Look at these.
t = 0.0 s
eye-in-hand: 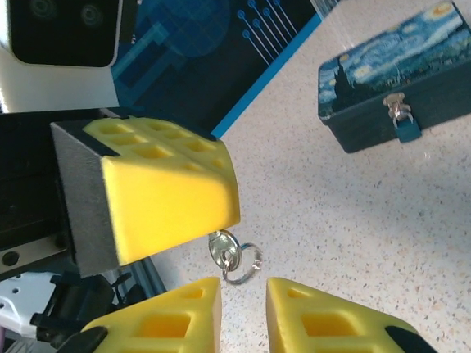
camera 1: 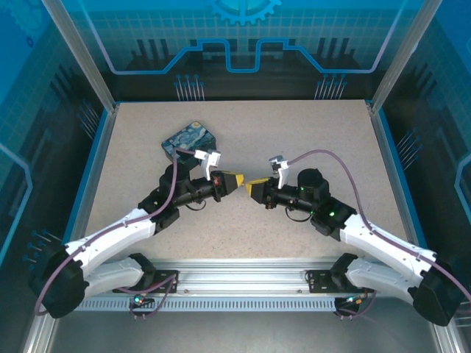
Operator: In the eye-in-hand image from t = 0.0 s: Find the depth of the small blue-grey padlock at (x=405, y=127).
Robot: 369 millimeters
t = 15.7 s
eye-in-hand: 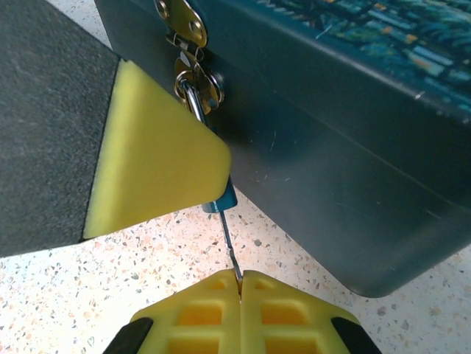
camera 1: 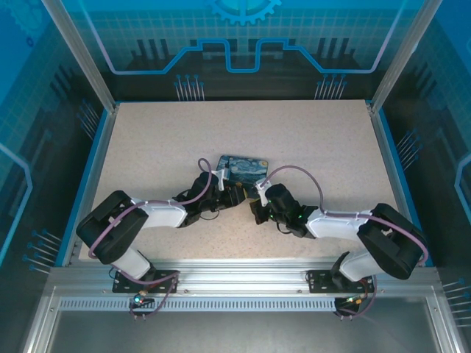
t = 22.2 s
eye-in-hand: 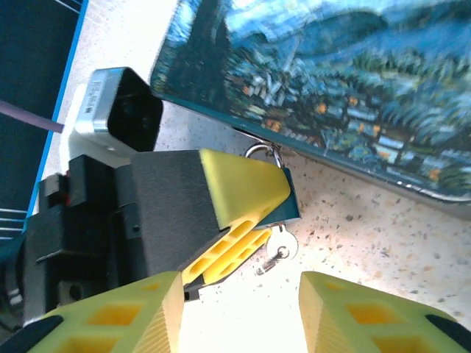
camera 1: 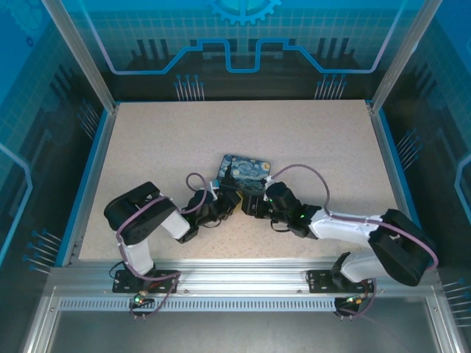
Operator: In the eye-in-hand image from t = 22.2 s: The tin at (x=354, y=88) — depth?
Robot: 88 millimeters
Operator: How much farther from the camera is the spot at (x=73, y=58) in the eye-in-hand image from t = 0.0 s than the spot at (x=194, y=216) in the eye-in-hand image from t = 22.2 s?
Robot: 25 millimeters
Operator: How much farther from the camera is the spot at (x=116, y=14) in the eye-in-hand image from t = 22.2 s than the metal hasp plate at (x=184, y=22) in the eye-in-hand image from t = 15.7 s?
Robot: 361 millimeters
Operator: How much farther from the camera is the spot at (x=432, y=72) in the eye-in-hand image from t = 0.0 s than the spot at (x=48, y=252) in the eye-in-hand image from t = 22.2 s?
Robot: 221 millimeters
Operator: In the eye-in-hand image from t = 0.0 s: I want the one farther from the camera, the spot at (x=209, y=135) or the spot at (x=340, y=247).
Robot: The spot at (x=340, y=247)
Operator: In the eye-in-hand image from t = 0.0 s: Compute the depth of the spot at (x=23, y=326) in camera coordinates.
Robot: 348 millimeters
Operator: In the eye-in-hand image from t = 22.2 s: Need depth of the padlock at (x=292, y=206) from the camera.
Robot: 129 millimeters
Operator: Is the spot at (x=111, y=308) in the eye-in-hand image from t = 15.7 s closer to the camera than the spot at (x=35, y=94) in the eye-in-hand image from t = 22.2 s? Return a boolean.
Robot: True
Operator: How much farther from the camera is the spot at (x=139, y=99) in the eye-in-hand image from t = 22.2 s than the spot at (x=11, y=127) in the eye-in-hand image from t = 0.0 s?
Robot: 53 millimeters
